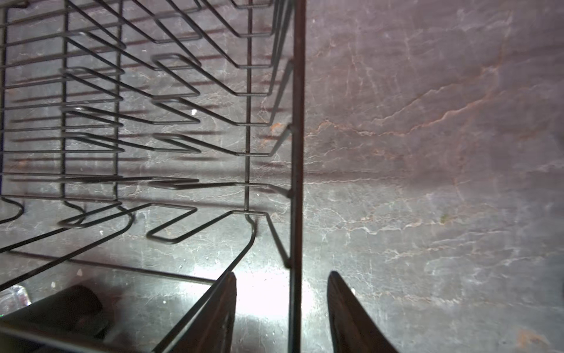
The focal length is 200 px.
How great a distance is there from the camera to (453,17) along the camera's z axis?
0.548 feet

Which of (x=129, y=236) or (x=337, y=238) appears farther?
(x=129, y=236)

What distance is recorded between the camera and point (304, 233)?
0.625ft

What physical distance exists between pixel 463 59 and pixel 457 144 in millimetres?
67

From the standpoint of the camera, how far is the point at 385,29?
17.8cm

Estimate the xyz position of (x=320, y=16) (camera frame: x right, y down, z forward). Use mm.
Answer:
(40, -140, 191)

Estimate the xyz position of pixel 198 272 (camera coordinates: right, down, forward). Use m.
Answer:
(-0.086, 0.102, 0.214)

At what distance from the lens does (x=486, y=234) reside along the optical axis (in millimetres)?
159

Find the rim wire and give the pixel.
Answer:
(297, 137)

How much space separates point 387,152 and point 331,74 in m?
0.09

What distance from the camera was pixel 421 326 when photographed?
0.17 meters

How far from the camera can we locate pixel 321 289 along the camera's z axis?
0.19 metres

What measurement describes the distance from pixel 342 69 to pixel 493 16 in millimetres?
121

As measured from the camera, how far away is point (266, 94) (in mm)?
201

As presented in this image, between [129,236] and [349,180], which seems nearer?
[349,180]

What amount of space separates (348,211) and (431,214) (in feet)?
0.22

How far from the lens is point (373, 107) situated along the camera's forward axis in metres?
0.18
